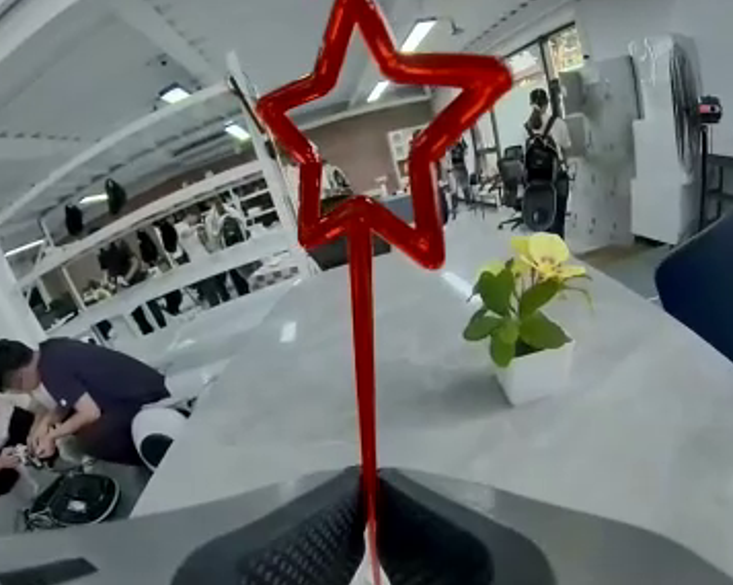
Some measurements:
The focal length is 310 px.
[request] I want to know how far point column 113, row 113 is from the camera. I need it in centimeters.
[reply] 302.6 centimeters
[request] I want to know how far point column 113, row 508 is from the camera. I need it in centimeters.
[reply] 111.2 centimeters
[request] I want to know how far point column 639, row 436 is from the camera. I need it in centimeters.
[reply] 22.5 centimeters
[request] I want to know how far point column 534, row 329 is from the camera. I need it in centimeters.
[reply] 29.2 centimeters
[request] I want to know how far point column 343, row 323 is from the camera. I need it in centimeters.
[reply] 60.0 centimeters
[request] I want to know how far point column 360, row 136 is from the camera. I need it in centimeters.
[reply] 559.3 centimeters
